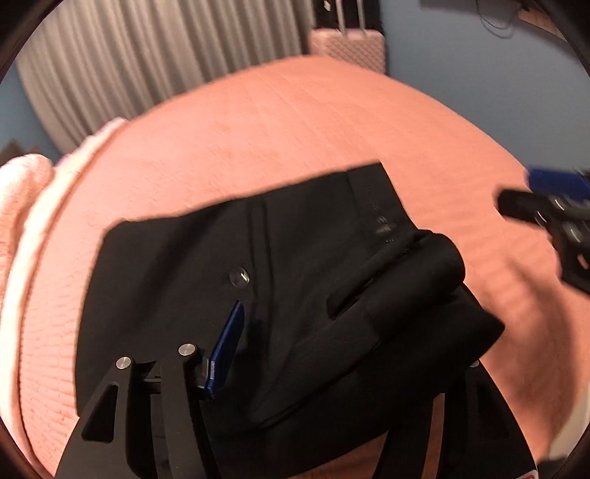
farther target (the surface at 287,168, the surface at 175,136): surface at 175,136
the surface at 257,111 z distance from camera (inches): 18
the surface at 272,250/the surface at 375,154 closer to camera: surface at 272,250
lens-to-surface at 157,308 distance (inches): 7
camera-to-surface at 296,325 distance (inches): 6
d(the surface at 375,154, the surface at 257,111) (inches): 12
